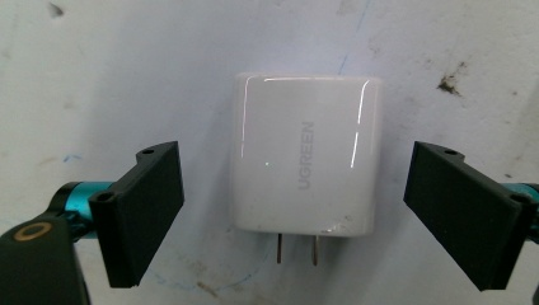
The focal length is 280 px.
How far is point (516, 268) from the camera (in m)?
0.111
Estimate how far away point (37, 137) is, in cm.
11.3
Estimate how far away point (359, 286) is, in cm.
11.4
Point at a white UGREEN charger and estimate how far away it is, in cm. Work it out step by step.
Position in the image: (305, 154)
Opposite edges: (302, 232), (309, 75)
Span in the image = √((309 − 302)² + (232 − 75)²) = 157 px
Actual span ≈ 4.8 cm
Depth = focal length × actual span / span in the image = 280 × 4.8 / 157 = 8.6 cm
